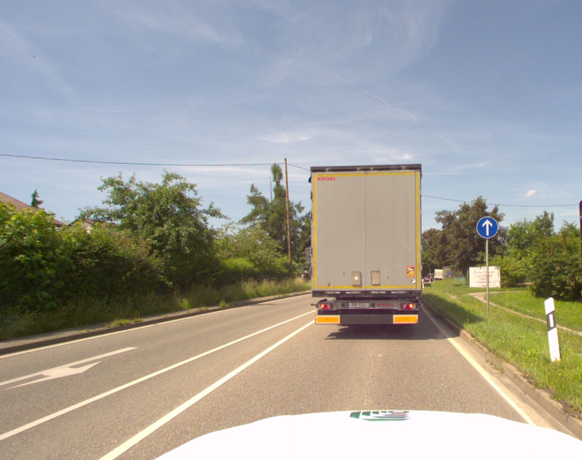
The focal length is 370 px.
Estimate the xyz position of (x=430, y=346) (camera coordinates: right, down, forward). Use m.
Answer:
(3.01, 2.47, 7.23)

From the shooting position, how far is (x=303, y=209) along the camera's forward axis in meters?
44.5

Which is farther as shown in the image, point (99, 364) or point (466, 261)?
point (466, 261)

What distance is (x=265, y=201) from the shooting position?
141 feet

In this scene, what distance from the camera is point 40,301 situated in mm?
11690

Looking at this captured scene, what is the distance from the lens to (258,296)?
23.4m

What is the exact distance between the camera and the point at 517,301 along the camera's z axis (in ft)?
54.3

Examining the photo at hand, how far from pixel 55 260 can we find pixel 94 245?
1654 mm

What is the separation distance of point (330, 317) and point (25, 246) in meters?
8.22

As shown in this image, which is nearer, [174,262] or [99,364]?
[99,364]

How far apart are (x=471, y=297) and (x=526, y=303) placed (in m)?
5.00

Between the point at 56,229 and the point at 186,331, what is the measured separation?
4.56 metres

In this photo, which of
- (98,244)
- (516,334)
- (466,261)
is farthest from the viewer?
(466,261)

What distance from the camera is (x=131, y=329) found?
11.6 metres

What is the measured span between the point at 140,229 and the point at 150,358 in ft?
38.8

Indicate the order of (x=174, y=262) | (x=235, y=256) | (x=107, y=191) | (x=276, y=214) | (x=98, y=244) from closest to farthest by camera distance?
(x=98, y=244) → (x=174, y=262) → (x=107, y=191) → (x=235, y=256) → (x=276, y=214)

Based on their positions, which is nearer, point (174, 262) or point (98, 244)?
point (98, 244)

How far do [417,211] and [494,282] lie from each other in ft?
78.4

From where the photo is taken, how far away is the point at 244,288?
75.0 feet

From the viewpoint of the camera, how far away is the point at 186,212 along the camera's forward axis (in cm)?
1893

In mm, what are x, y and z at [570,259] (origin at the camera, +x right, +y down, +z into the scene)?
(13086, 1217, 14719)

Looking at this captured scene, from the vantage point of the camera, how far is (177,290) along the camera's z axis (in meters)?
18.1

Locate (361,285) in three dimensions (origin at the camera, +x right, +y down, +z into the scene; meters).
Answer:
(1.64, 1.24, 8.12)
